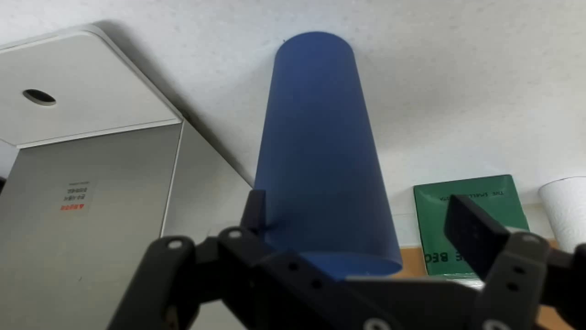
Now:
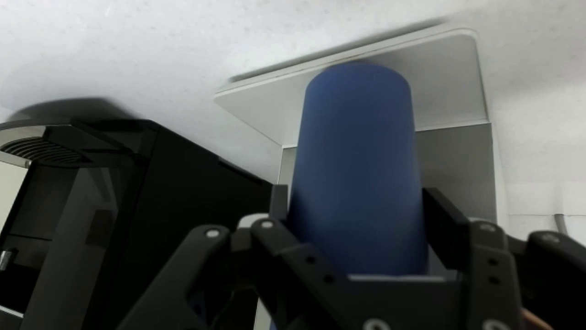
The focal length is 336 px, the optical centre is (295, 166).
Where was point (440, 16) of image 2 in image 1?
[90, 24]
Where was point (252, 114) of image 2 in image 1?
out of view
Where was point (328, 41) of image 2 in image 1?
[5, 35]
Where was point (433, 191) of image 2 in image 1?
on the gripper
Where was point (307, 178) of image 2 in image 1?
moved
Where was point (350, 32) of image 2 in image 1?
[20, 29]
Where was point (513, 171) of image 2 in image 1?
hidden
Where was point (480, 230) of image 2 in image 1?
on the gripper
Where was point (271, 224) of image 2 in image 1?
on the gripper
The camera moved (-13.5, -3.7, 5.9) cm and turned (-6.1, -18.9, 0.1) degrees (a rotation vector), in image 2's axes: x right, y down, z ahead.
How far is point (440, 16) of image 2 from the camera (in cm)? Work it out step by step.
Match in image 1: (90, 24)
Lens distortion: small
Corrected for the turn = (90, 24) rotated by (6.1, 18.9, -0.1) degrees = (214, 2)
Shift in x = 214 - 440 = -226 px
Pixels from centre = 214 - 295 = -81 px
Depth = (focal length * move right - pixels from centre * move ahead) / shift = (336 * (-13.5) - (-81) * 5.9) / (-226) = (-4536 - (-477.9)) / (-226) = -4058.1 / (-226) = 18.0 cm
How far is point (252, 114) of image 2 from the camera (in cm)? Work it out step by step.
Match in image 1: out of view, so can't triangulate
Estimated depth: about 26.9 cm
